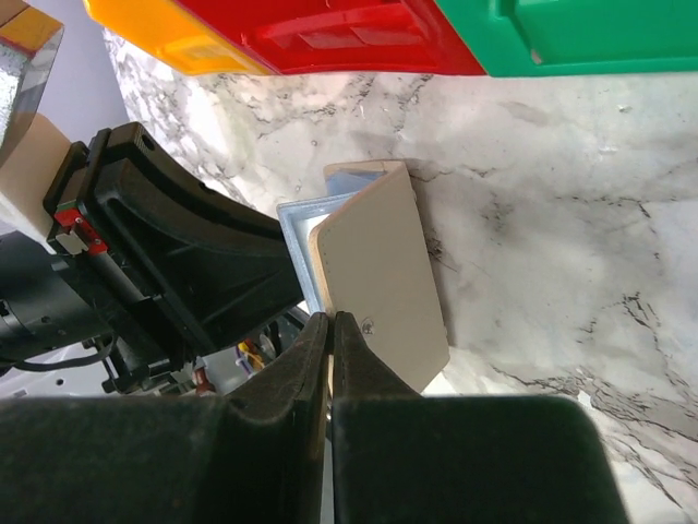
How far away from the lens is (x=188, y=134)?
0.421 meters

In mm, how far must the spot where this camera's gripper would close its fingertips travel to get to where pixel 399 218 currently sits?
60

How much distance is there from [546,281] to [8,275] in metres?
0.215

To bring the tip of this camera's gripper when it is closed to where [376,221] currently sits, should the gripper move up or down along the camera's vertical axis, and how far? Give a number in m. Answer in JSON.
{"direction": "up", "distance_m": 0.037}

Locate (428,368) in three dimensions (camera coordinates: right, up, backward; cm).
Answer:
(3.8, -5.1, -21.2)

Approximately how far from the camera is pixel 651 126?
122 millimetres

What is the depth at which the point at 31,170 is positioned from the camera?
0.483ft

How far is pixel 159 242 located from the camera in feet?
0.568

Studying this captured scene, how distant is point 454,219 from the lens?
19.5cm

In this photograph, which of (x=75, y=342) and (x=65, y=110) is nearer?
(x=75, y=342)

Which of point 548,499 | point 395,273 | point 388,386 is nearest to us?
point 548,499

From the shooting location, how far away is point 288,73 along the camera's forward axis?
0.192 metres

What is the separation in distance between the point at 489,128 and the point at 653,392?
0.113m

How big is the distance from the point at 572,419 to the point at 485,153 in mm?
152

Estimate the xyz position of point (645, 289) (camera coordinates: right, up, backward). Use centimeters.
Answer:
(9.8, -0.8, -14.1)

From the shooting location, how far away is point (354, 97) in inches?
8.46

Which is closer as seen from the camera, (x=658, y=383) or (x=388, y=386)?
(x=388, y=386)

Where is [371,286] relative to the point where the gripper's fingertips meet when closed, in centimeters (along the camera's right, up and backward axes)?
(1.4, 1.1, -2.5)

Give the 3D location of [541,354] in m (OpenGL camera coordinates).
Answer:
(0.082, -0.039, -0.185)

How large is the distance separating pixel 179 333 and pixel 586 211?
0.178 metres

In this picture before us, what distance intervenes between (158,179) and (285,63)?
7.4cm

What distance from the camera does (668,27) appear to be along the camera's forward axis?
0.081 meters

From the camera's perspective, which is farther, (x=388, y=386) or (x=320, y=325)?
(x=320, y=325)

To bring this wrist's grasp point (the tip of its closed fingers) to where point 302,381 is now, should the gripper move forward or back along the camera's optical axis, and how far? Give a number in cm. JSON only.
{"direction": "back", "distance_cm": 6.3}

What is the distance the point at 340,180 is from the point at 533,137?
0.341 feet

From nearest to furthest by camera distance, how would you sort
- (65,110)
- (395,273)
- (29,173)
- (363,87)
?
(29,173) → (395,273) → (363,87) → (65,110)

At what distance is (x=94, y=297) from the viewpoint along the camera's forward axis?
16.3 cm
